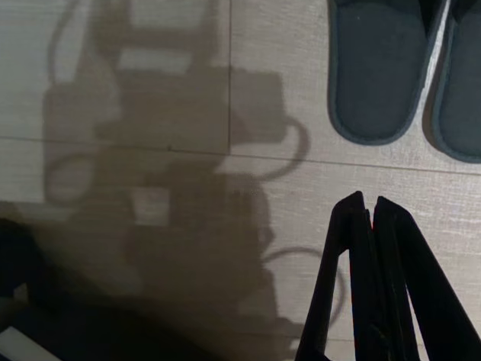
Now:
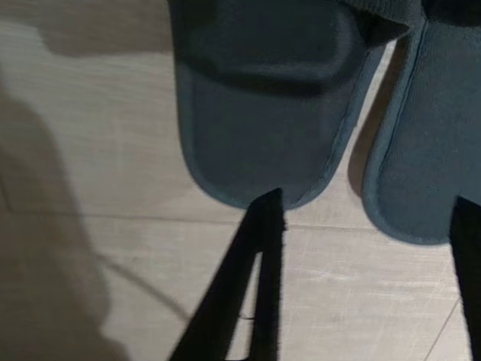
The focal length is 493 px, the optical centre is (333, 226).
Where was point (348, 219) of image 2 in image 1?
[424, 162]
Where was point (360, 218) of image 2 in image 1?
[431, 160]
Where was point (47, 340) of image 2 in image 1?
[226, 268]
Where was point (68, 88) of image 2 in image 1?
[276, 73]
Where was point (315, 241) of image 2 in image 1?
[404, 180]
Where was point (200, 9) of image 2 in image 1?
[345, 22]
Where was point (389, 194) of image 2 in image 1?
[447, 128]
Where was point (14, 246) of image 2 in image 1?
[225, 182]
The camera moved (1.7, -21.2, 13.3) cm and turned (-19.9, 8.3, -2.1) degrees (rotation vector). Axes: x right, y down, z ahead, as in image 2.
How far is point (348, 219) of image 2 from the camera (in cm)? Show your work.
In image 1: (424, 162)
Lens distortion: small
Corrected for the turn = (424, 162) rotated by (19.9, -8.3, 2.1) degrees = (363, -23)
Parallax in y = -23 - 219 = -242 px
Pixels from centre = -23 - 226 = -249 px
Depth = (focal length * move down - pixels from centre * move ahead) / parallax = (493 * (-21.2) - (-249) * 13.3) / (-242) = (-10451.6 - (-3311.7)) / (-242) = -7139.9 / (-242) = 29.5 cm
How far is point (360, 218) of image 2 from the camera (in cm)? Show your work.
In image 1: (431, 160)
Lens distortion: small
Corrected for the turn = (431, 160) rotated by (19.9, -8.3, 2.1) degrees = (371, -25)
Parallax in y = -25 - 218 = -243 px
Pixels from centre = -25 - 226 = -251 px
Depth = (focal length * move down - pixels from centre * move ahead) / parallax = (493 * (-21.2) - (-251) * 13.3) / (-243) = (-10451.6 - (-3338.3)) / (-243) = -7113.3 / (-243) = 29.3 cm
